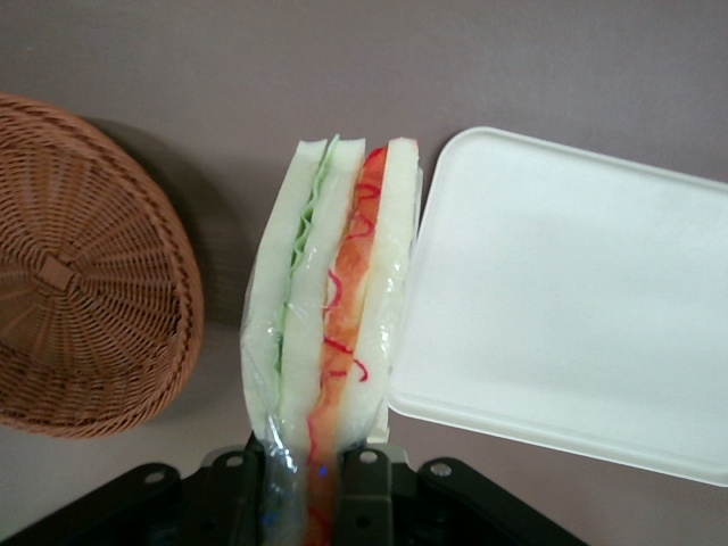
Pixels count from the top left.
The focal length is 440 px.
Estimate how far from the lens the sandwich is. (in inches)
Answer:
5.3
Which is farther away in this picture, pixel <195, 373> or pixel <193, 160>?
Answer:
pixel <195, 373>
Looking at this photo, what's the depth of pixel <578, 365>, in inches?
Answer:
15.9
Locate the reddish-brown basket and estimate the distance from the camera (inches).
Answer:
<80, 273>, 15.2 in
Compute the depth of the cream tray @ <569, 303> in camera coordinates. (in inches)
Answer:
15.1
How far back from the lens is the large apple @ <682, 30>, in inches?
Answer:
Can't see any large apple
